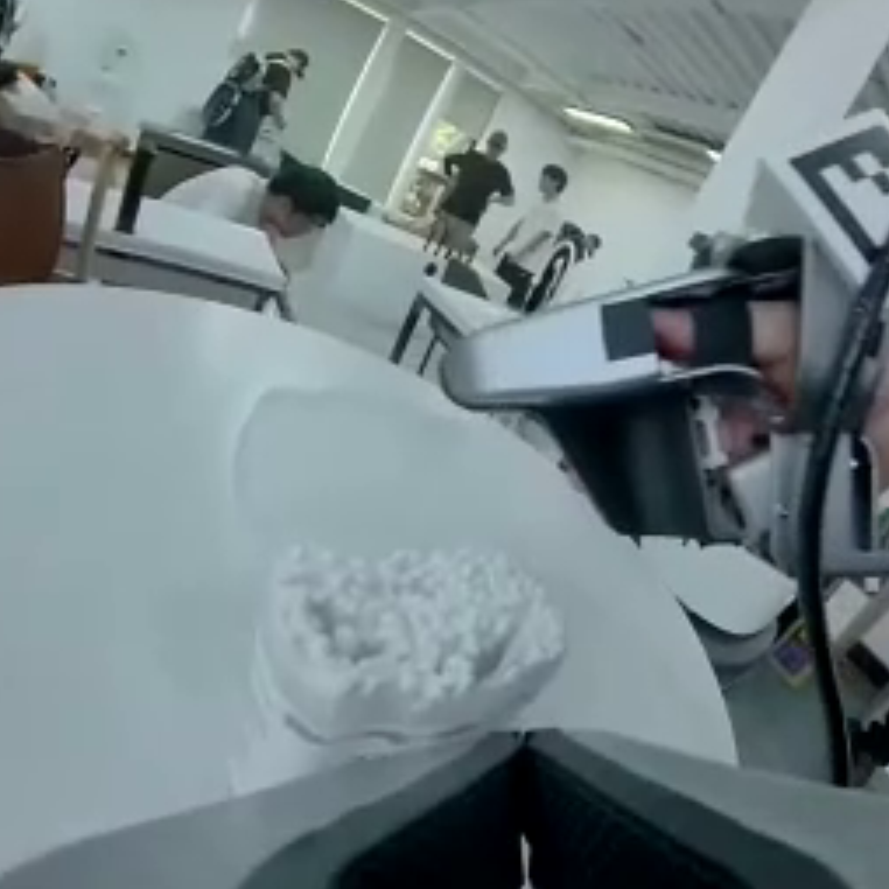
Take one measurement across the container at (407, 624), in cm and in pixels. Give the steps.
True size ≈ 7.0 cm
Opposite edges: (256, 651), (561, 657)
Size in the image = √((561 - 256)² + (657 - 651)²) = 305 px
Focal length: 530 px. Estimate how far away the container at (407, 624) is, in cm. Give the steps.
Distance = focal length · true size / size in the image = 530 · 7.0 / 305 = 12.2 cm
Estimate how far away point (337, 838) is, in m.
0.066
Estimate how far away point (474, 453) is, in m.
0.401
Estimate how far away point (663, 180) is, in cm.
457.9
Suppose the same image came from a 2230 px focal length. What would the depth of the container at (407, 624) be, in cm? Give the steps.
Distance = focal length · true size / size in the image = 2230 · 7.0 / 305 = 51.2 cm
